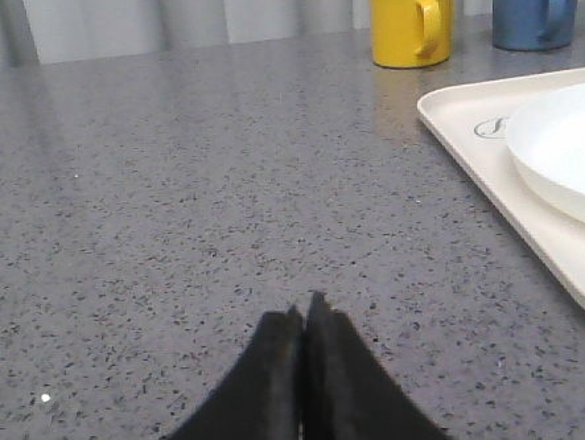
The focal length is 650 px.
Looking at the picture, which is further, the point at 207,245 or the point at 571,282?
the point at 207,245

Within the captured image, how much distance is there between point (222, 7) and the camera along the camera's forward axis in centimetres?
69.4

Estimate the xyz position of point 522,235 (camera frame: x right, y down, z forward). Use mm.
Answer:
(97, 7, 272)

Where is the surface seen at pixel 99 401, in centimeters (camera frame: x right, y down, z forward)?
(-6.5, 6.1, 22.2)

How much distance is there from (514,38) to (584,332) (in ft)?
1.297

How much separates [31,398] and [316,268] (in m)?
0.120

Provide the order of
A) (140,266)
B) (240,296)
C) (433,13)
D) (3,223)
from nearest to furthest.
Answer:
(240,296) < (140,266) < (3,223) < (433,13)

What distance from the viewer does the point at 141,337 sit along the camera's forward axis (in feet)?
0.822

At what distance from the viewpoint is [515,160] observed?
0.315 meters

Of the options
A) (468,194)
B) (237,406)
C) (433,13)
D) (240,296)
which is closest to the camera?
(237,406)

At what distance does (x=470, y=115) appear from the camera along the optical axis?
1.393 feet

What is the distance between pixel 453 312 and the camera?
24.4 cm

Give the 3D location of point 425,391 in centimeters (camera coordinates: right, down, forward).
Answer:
(4.3, 5.5, 20.9)

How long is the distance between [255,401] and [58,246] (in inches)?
10.34

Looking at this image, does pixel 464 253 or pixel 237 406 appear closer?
pixel 237 406

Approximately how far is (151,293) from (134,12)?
1.582 ft

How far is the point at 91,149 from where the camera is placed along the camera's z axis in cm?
44.3

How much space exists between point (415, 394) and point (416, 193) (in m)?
0.147

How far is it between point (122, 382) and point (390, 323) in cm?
9.9

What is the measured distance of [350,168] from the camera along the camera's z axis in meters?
0.373

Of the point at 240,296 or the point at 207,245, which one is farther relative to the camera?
the point at 207,245

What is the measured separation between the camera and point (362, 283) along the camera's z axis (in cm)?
26.7

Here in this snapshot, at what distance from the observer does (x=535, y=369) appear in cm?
21.3
